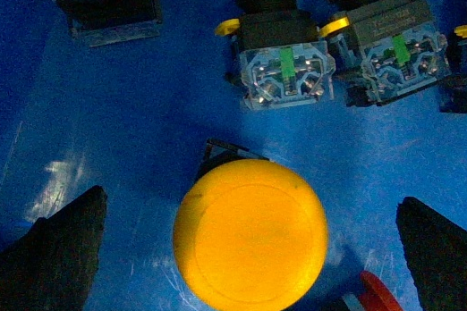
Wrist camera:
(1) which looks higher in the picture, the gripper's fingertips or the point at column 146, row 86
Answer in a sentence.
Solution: In the picture, the point at column 146, row 86 appears higher than the gripper's fingertips.
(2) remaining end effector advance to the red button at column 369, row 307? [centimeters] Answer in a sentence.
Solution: Counting only the direction the gripper points, the red button at column 369, row 307 is ahead of the jaw tips by 0.7 cm.
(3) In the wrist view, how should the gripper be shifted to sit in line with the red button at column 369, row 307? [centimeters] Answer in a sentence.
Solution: The horizontal and vertical correction to target the red button at column 369, row 307 is 5.2 cm right and 6.4 cm down.
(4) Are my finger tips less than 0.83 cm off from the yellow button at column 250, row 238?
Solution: no
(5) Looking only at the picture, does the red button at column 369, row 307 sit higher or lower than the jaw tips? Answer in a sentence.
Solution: The red button at column 369, row 307 is lower in the picture.
